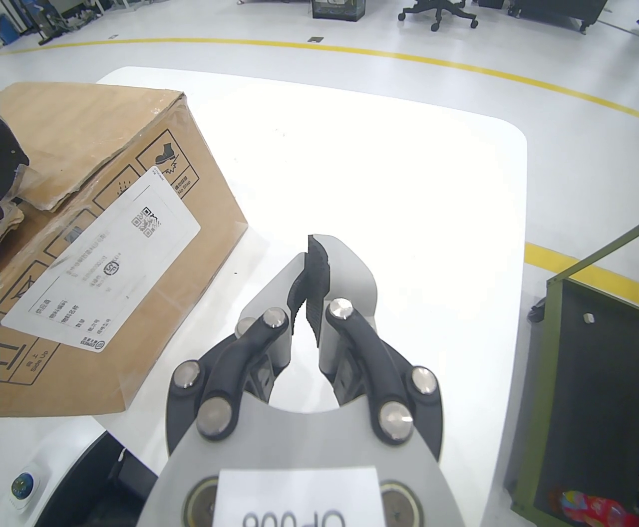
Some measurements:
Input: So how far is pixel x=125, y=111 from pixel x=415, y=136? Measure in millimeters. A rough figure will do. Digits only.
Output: 362
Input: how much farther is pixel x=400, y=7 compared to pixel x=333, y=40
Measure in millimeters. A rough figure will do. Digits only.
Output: 289
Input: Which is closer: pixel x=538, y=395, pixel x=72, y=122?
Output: pixel x=72, y=122
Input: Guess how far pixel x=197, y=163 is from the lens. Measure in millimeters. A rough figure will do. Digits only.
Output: 202
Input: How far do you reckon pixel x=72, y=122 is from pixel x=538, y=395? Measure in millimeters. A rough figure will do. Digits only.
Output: 1011
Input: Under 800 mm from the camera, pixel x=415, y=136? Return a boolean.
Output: True
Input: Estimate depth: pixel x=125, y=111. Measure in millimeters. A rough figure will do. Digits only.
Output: 163
